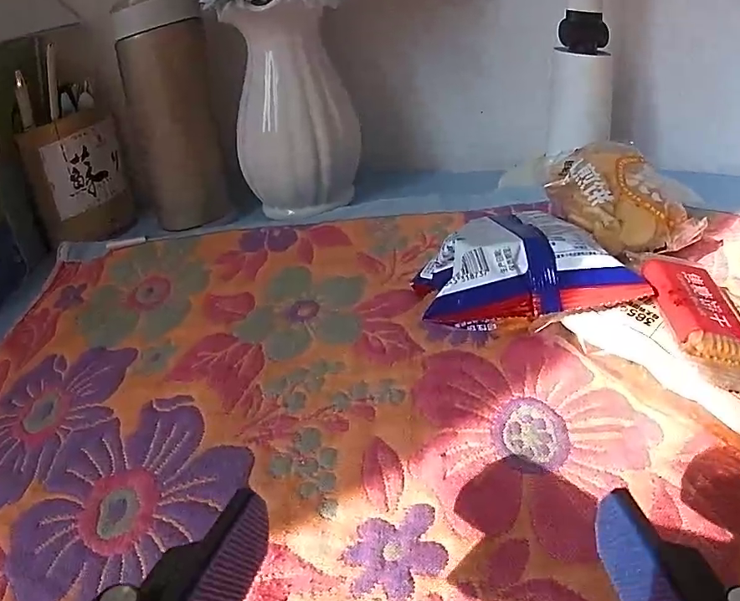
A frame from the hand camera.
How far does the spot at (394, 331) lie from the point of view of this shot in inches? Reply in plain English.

About 9.8in.

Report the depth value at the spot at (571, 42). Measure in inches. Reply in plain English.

About 12.7in.

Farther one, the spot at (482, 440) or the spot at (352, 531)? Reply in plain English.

The spot at (482, 440), it's more distant.

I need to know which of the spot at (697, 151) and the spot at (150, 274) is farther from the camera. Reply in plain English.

That would be the spot at (697, 151).

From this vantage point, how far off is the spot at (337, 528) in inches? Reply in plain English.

Approximately 6.4in.

